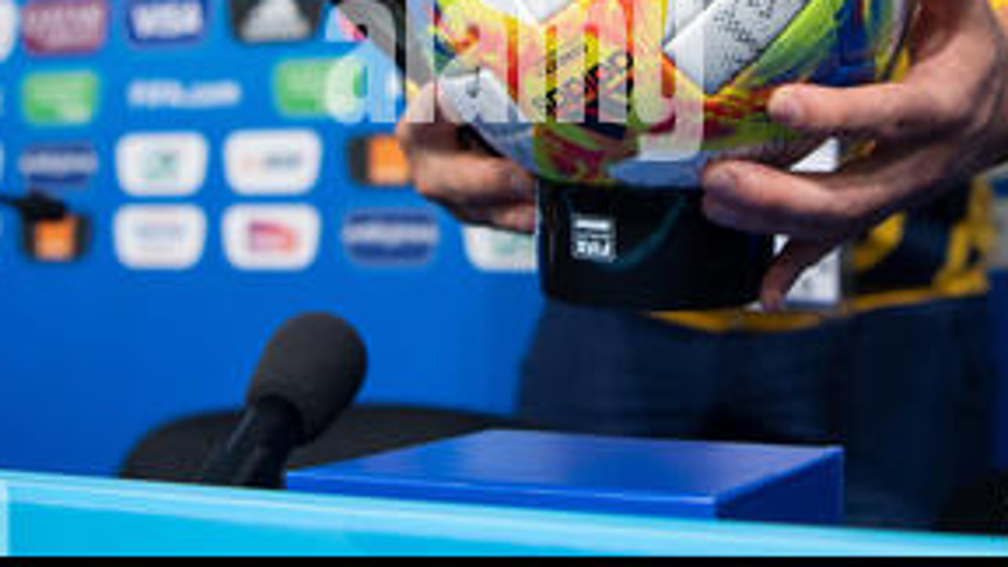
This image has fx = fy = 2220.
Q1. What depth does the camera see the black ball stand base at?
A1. Roughly 0.981 m from the viewpoint.

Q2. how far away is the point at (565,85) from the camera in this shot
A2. Close to 0.947 m.

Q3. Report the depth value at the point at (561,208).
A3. 1.004 m.

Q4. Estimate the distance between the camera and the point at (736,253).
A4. 0.997 m or so.

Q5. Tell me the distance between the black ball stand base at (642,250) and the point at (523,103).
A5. Straight line: 0.086 m.

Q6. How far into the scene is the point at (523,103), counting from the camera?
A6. Somewhere near 0.960 m.

